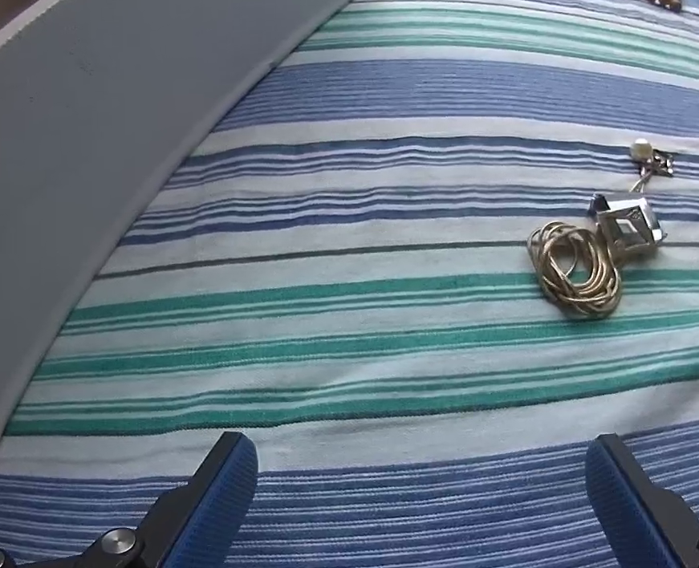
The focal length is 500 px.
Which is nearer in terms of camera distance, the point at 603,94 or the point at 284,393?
the point at 284,393

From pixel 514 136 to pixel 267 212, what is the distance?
0.115 m

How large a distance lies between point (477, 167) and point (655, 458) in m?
0.134

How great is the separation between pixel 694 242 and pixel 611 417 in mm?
97

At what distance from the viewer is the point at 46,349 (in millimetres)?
162

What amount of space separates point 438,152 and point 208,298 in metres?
0.112

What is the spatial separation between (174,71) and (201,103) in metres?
0.026

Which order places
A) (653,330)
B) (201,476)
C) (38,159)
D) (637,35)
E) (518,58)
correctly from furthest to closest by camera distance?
(637,35) > (518,58) > (653,330) > (38,159) > (201,476)

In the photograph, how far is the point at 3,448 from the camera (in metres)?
0.142

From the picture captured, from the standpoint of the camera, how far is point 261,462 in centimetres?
13.8

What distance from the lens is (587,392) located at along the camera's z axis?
144mm

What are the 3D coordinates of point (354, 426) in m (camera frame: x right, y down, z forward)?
(0.001, 0.042, 0.143)

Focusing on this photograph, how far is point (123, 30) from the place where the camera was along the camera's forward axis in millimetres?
144

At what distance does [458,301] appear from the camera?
0.543 feet

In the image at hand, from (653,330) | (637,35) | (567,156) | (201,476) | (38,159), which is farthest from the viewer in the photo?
(637,35)

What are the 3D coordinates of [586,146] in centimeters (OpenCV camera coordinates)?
(10.9, -6.6, 20.7)

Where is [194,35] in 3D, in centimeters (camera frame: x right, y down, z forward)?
(-6.6, -10.1, 17.9)

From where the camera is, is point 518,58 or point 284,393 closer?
point 284,393

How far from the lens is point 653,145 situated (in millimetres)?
208

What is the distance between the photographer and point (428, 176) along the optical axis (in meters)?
0.196

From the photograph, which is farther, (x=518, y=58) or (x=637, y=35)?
(x=637, y=35)

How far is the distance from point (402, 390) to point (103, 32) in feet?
0.506

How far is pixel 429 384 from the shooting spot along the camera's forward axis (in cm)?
14.9
